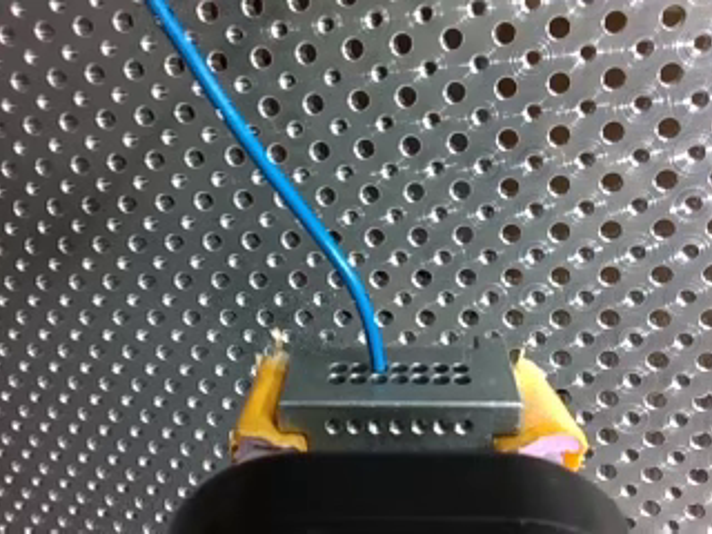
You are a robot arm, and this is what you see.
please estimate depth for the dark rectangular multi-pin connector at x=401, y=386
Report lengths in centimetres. Approx. 11.3 cm
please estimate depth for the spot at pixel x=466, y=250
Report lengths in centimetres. Approx. 29.0 cm
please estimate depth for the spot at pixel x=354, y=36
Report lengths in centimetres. Approx. 27.2 cm
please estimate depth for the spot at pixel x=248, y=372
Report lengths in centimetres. Approx. 34.6 cm
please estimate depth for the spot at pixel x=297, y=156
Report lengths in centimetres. Approx. 29.6 cm
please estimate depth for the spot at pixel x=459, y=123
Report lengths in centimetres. Approx. 27.2 cm
